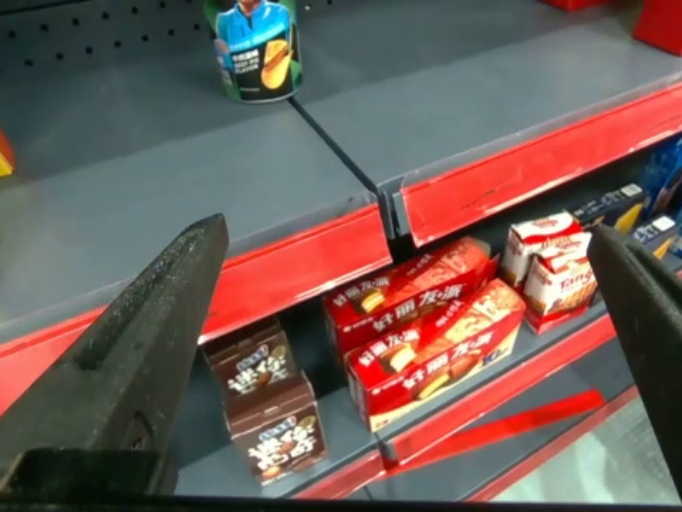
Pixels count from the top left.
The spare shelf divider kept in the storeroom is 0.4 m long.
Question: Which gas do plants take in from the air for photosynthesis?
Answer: Plants take in carbon dioxide for photosynthesis.

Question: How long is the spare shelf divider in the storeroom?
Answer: The spare shelf divider is 0.4 m long.

Question: i need the depth for the spot at [370, 396]
Answer in a sentence.
Answer: It's roughly 54.5 cm from the lens.

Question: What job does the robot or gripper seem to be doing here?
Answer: It seems to be picking or placing packaged snacks on store-style shelves.

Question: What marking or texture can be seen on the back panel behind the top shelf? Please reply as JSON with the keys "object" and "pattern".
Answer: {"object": "back panel", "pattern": "rows of small round holes"}

Question: How far away does the spot at [276, 152] sit from the point where this was shot? Tell me briefly.
Answer: Roughly 34.1 cm.

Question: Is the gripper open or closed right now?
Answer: The gripper is open, with its two dark fingers spread wide apart.

